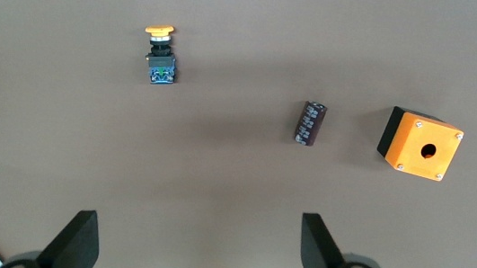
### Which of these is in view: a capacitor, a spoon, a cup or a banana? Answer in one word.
Capacitor

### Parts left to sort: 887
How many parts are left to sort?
There are 887 parts left to sort.

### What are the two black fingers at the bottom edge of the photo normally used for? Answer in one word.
Gripping

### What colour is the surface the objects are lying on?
The surface is grey.

